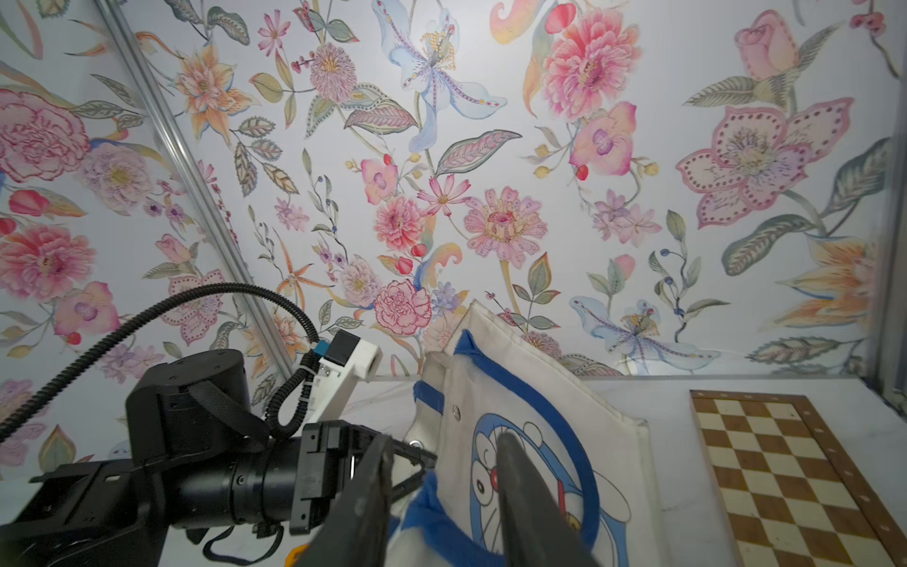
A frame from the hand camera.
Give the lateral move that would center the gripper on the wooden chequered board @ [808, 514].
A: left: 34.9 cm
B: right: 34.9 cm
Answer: B
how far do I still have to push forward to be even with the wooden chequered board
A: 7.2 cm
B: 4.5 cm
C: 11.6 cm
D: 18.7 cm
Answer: C
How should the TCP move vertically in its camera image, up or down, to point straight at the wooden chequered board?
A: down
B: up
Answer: A
